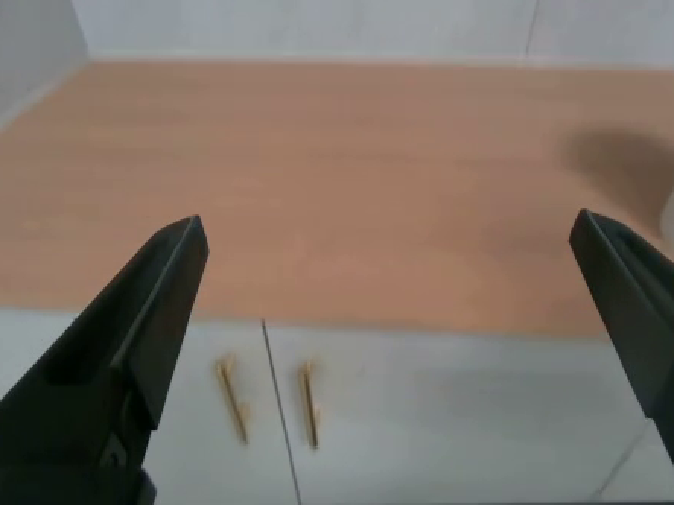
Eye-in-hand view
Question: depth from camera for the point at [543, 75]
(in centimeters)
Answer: 82.8 cm

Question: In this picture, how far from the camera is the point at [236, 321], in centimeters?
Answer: 43.4 cm

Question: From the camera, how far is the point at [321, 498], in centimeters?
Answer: 74.0 cm

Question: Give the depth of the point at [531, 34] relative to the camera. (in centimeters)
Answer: 82.2 cm

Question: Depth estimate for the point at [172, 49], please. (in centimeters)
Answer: 90.6 cm

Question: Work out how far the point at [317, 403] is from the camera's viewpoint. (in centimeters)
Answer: 54.7 cm

